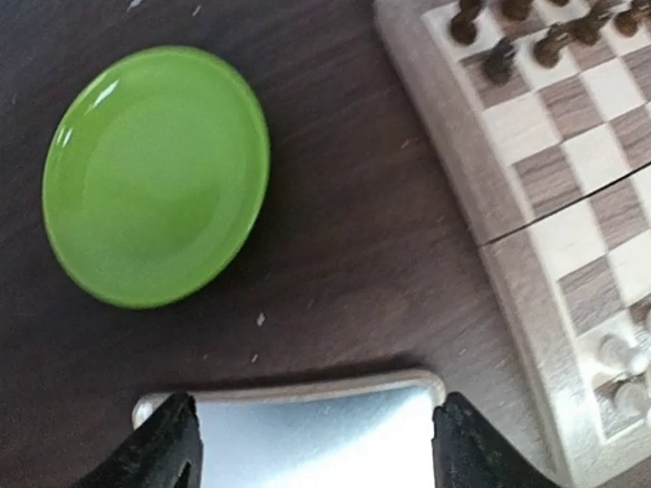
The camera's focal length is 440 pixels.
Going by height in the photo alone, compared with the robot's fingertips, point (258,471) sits lower.
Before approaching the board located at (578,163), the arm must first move 128 mm right and 22 mm up.
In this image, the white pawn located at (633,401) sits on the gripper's right.
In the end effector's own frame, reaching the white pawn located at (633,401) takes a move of 147 mm right, 63 mm down and 33 mm forward.
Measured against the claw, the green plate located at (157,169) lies left.
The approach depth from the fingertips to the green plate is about 165 mm.
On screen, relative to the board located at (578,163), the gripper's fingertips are lower.
